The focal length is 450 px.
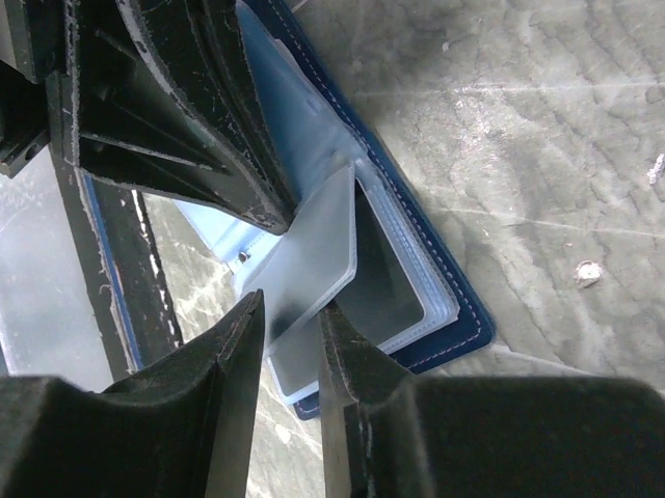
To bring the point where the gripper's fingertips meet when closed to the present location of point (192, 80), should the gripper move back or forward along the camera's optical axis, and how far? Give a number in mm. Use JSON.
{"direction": "back", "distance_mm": 28}

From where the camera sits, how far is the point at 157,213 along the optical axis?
0.863ft

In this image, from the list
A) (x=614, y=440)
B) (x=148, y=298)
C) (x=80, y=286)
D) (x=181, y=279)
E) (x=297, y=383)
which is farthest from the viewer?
(x=80, y=286)

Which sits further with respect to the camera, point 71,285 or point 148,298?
point 71,285

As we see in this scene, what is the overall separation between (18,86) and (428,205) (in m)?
0.128

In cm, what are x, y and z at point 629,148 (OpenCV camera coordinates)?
(7.0, -2.4, 11.1)

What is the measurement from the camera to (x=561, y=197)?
122 mm

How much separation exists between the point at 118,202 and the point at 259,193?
181 millimetres

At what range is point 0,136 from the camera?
129 mm

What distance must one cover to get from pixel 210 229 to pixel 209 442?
15.5cm

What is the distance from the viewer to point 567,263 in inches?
4.90

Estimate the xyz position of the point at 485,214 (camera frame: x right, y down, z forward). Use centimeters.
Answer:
(4.5, -1.0, 13.6)

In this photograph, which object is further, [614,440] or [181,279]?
[181,279]

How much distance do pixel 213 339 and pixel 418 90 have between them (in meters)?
0.098

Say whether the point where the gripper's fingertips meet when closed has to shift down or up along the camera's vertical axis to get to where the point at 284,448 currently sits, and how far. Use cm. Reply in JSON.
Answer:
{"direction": "down", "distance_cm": 8.2}

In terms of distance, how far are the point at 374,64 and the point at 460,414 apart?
0.458ft

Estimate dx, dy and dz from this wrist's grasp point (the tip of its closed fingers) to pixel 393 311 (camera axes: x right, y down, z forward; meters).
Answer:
(0.035, 0.003, 0.000)

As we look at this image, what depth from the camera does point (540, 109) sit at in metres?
0.121

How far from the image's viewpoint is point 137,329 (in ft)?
1.016

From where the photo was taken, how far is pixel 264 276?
181 mm

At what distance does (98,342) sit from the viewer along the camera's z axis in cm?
35.8

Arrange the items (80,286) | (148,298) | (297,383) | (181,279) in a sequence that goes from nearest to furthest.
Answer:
(297,383), (181,279), (148,298), (80,286)

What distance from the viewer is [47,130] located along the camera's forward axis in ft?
0.459

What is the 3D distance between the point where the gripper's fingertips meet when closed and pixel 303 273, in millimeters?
11

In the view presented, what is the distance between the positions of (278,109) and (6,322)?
2.020 feet

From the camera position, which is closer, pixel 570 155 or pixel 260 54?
pixel 570 155

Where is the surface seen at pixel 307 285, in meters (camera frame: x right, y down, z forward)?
(-0.008, 0.012, 0.146)
